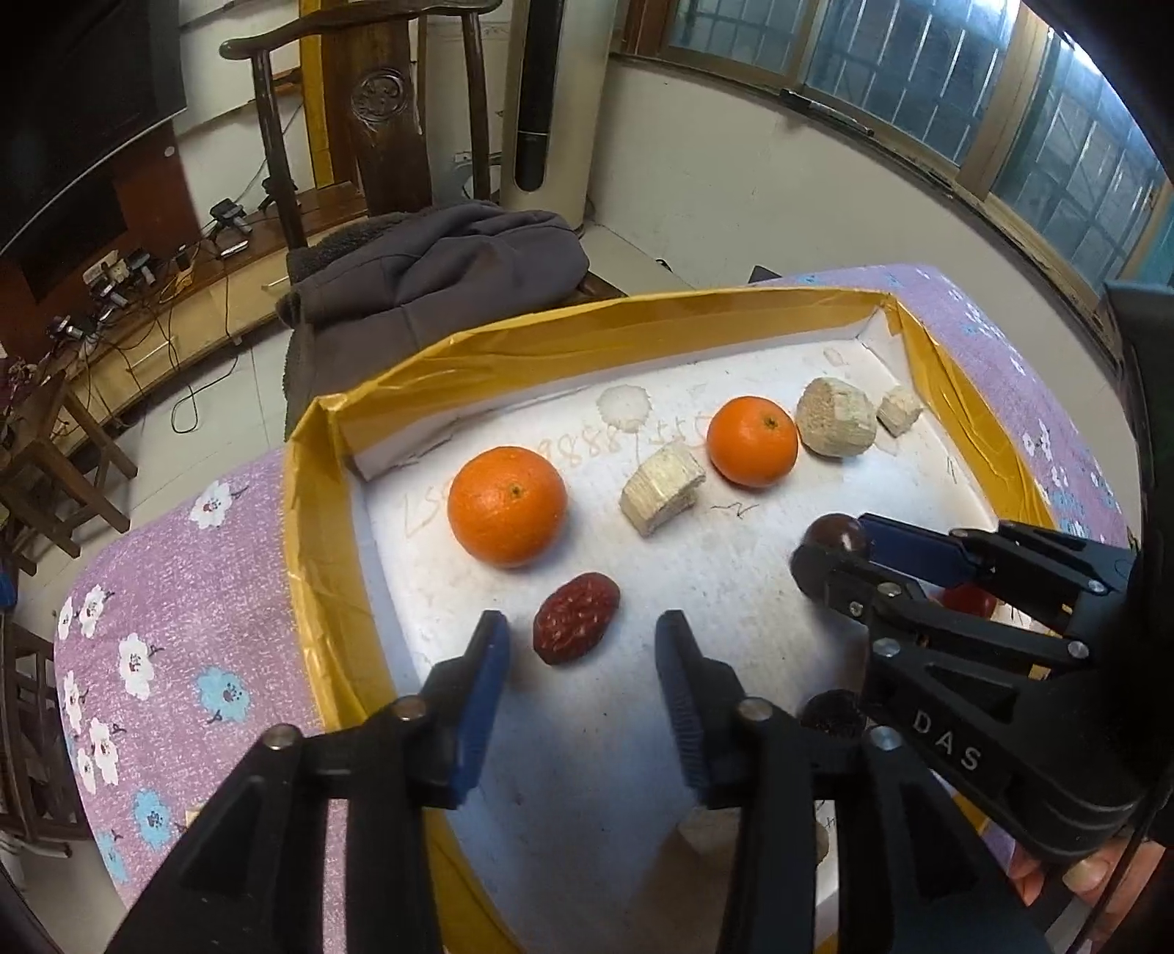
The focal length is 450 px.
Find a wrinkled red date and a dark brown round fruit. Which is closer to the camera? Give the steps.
Wrinkled red date: pixel (574, 618), depth ≈ 12.1 cm
Dark brown round fruit: pixel (835, 530), depth ≈ 14.4 cm
Compare the depths: 12.1 < 14.4
Closer: wrinkled red date
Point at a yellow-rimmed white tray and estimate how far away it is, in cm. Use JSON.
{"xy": [588, 346], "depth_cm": 15.7}
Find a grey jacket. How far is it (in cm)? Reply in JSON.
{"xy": [434, 272], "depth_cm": 53.0}
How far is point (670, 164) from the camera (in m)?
1.273
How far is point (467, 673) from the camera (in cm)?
9.1
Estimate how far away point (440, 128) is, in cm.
119.1
